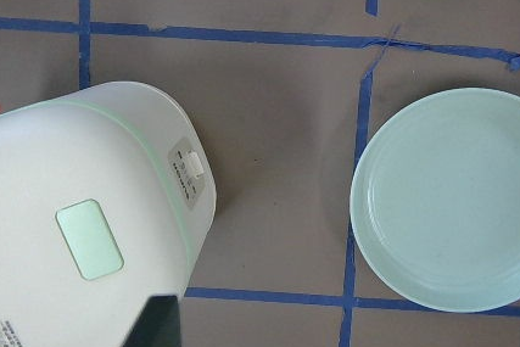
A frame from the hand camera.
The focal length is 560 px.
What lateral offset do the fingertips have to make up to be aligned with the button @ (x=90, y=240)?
The lateral offset of the button @ (x=90, y=240) from the gripper fingertips is 13.5 centimetres to the left.
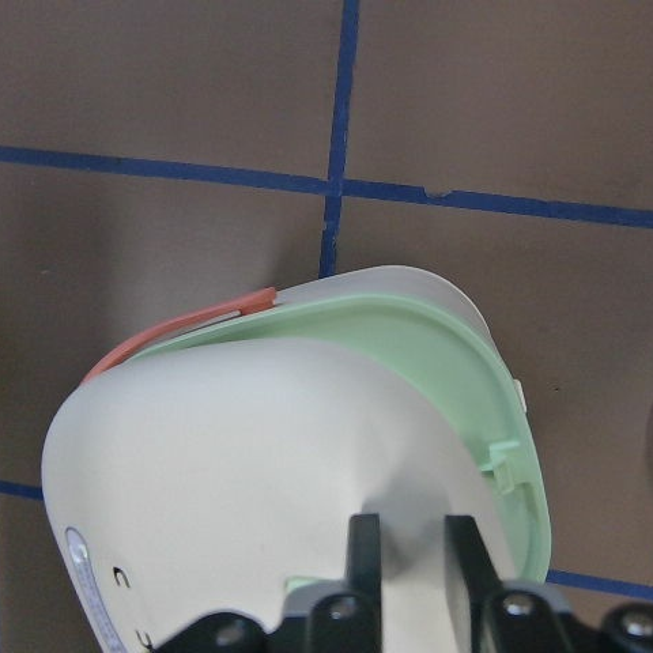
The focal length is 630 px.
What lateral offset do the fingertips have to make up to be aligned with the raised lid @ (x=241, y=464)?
The lateral offset of the raised lid @ (x=241, y=464) from the gripper fingertips is 5.0 centimetres to the left.
